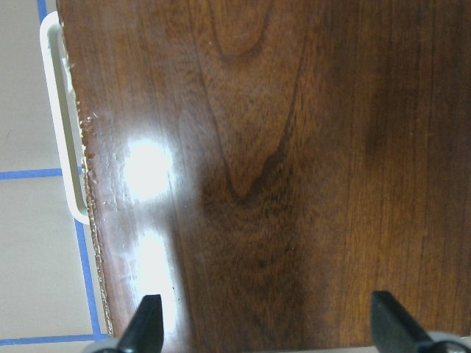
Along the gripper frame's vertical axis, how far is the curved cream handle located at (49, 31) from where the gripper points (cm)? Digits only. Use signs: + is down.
-15.6
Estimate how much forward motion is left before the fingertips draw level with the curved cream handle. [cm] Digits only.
11.2
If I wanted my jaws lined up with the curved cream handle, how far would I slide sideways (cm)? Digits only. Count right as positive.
-15.4
